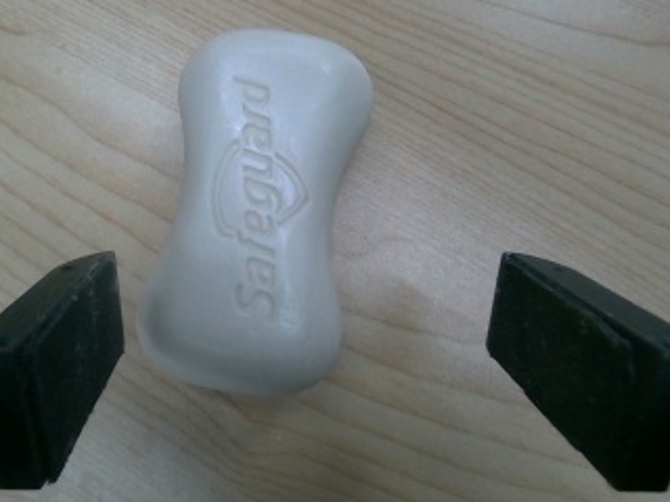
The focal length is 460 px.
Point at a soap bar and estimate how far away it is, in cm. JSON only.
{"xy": [266, 203], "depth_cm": 10.4}
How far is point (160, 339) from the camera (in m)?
0.106
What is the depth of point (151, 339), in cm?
10.7
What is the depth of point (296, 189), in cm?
10.5
